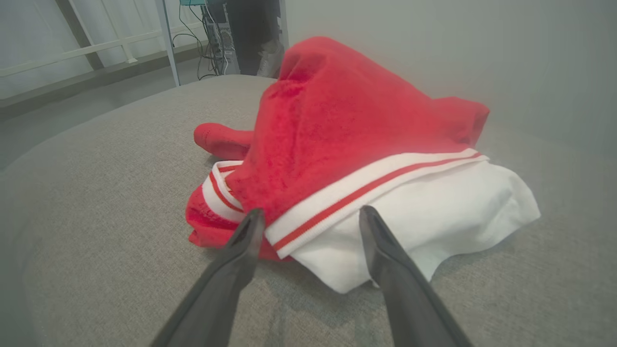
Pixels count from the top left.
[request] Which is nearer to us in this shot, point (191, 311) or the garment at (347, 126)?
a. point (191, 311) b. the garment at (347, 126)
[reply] a
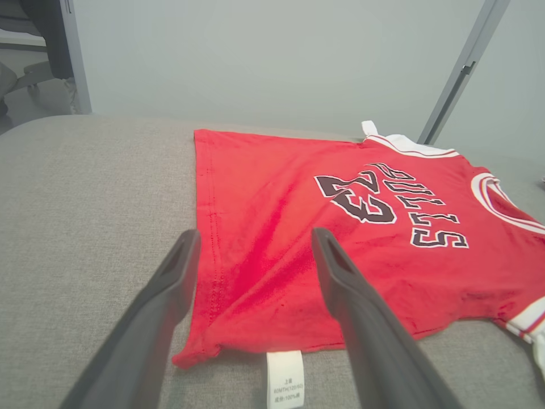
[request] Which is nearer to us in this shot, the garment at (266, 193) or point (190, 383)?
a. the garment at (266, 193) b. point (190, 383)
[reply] b
